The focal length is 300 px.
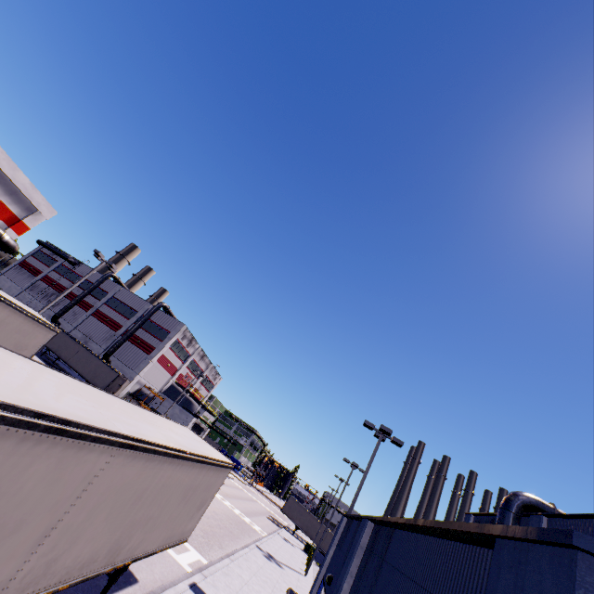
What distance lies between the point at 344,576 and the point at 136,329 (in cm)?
4855

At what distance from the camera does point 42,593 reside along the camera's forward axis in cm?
514

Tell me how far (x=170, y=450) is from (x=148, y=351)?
45203mm

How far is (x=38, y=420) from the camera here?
3785mm

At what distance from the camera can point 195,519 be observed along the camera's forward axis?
10.5 m

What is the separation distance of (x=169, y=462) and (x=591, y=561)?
7.73 meters

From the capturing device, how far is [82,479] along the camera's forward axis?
4879mm

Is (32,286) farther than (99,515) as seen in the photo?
Yes

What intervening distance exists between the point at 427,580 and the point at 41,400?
5.66 meters

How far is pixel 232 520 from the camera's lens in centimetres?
2778

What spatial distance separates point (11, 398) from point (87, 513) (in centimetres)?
317

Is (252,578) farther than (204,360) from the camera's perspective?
No

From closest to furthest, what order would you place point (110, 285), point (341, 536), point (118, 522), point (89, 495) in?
point (89, 495) < point (118, 522) < point (341, 536) < point (110, 285)

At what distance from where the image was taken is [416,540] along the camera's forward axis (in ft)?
15.0

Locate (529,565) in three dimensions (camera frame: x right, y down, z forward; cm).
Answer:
(148, 171, 189)

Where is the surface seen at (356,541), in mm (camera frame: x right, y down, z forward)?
(1616, 6600, 8016)

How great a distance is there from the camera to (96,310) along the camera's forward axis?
52250 mm

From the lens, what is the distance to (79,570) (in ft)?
19.1

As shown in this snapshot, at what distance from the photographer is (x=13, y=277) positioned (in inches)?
2281

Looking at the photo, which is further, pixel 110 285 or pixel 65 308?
pixel 110 285

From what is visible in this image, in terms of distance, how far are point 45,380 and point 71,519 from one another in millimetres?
2401

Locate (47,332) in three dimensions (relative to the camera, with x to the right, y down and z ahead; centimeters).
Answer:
(-1293, 185, 1541)

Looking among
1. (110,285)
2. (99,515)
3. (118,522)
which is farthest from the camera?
(110,285)
